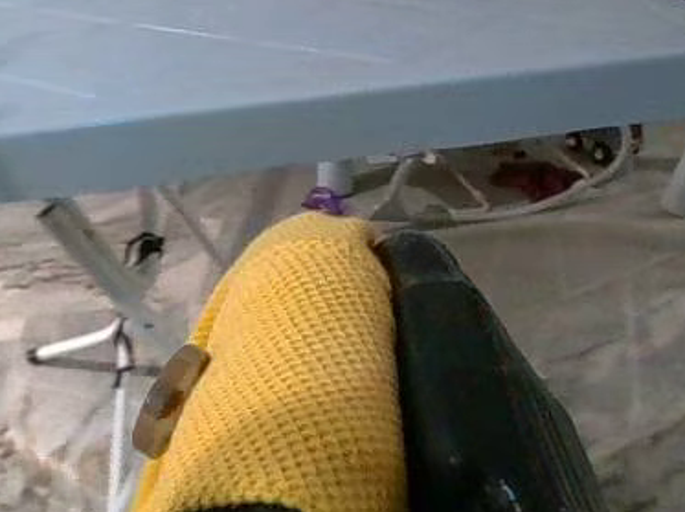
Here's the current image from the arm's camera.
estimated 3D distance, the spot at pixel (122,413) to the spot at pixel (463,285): 94.5 centimeters.
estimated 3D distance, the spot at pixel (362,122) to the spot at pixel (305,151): 3.8 centimeters.
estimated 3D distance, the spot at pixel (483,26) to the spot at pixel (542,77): 7.2 centimeters.
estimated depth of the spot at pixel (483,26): 50.1 centimeters.
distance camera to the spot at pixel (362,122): 44.0 centimeters.
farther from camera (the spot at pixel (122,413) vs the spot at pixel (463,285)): The spot at pixel (122,413).
